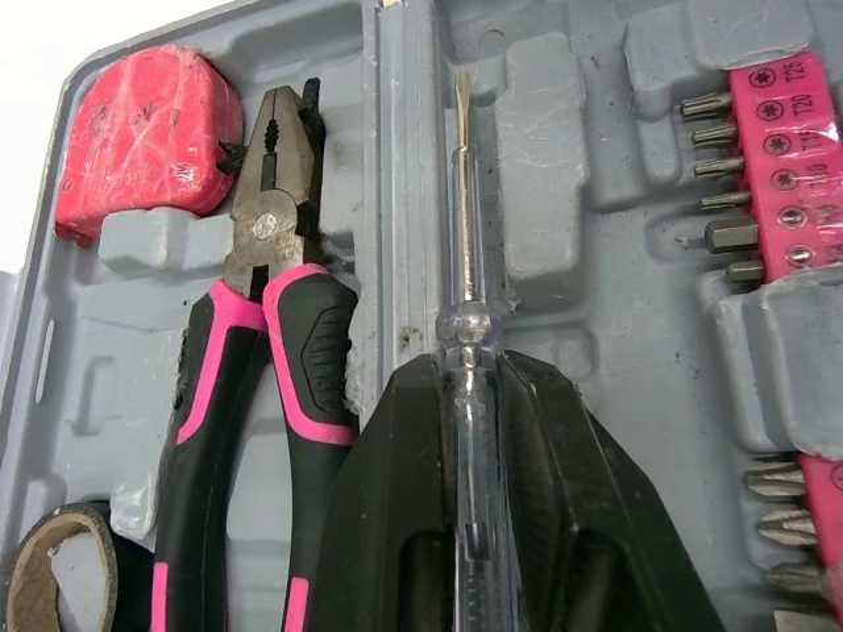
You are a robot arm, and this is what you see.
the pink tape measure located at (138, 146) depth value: 15.6 cm
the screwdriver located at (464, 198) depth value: 11.5 cm
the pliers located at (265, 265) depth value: 13.3 cm
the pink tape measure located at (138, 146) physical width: 5.9 cm
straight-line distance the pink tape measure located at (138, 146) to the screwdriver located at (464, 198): 10.6 cm
